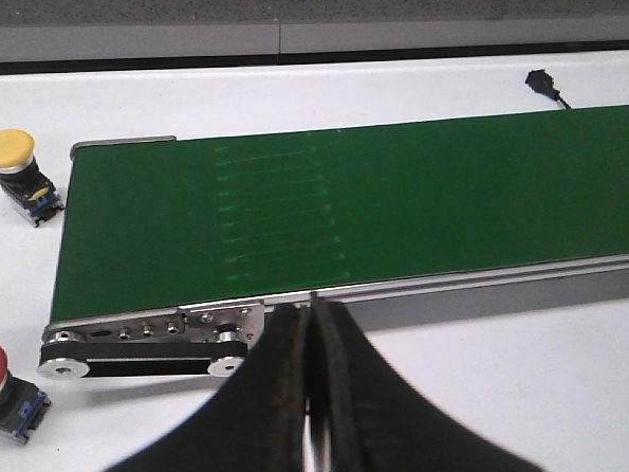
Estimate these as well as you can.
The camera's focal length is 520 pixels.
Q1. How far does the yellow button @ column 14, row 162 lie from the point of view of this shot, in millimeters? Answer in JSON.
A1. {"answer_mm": 381}

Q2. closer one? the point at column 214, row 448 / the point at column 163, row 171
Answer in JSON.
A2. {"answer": "point at column 214, row 448"}

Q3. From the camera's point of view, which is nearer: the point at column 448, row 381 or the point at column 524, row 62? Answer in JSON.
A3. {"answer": "point at column 448, row 381"}

